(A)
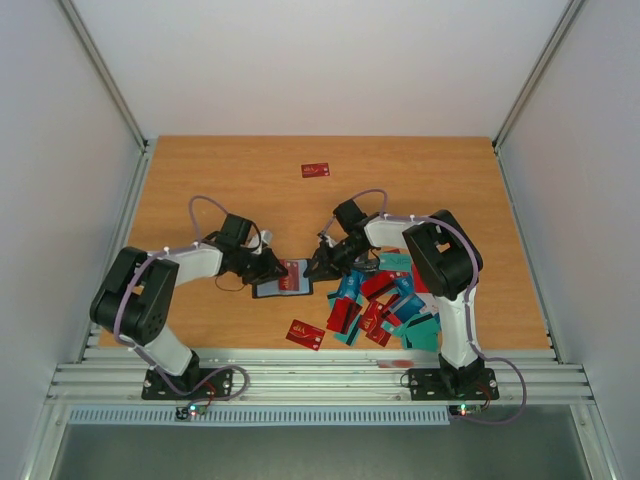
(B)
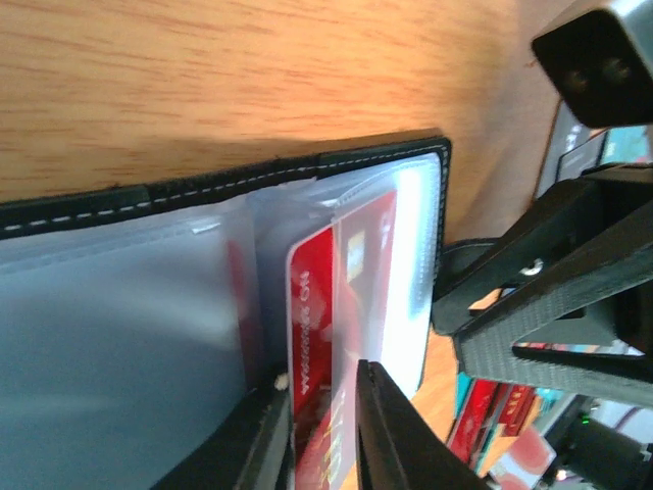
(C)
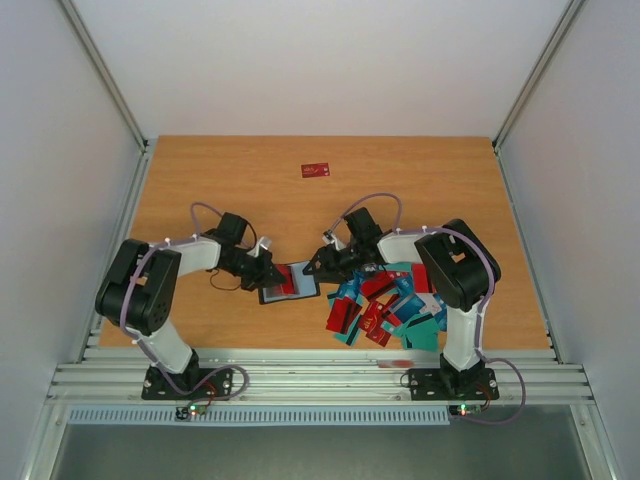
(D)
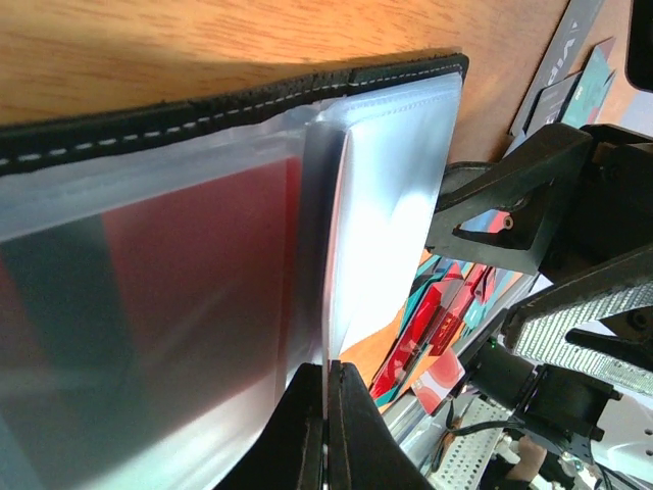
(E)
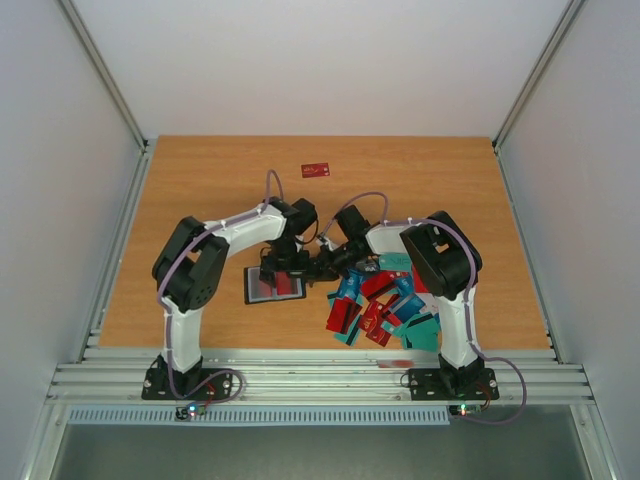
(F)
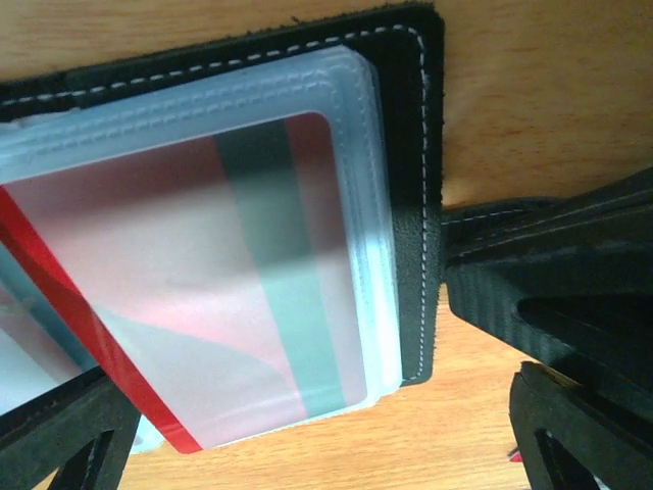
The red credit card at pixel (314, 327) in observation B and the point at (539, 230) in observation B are 4.0 in apart.
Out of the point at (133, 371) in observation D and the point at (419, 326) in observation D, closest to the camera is the point at (133, 371) in observation D.
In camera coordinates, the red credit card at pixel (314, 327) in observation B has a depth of 3.4 in.
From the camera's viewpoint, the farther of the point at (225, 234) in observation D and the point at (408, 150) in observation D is the point at (408, 150) in observation D.
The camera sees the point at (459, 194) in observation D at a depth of 5.9 in.
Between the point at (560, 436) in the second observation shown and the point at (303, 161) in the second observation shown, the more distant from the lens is the point at (560, 436) in the second observation shown.
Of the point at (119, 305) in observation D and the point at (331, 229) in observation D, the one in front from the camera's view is the point at (119, 305) in observation D.
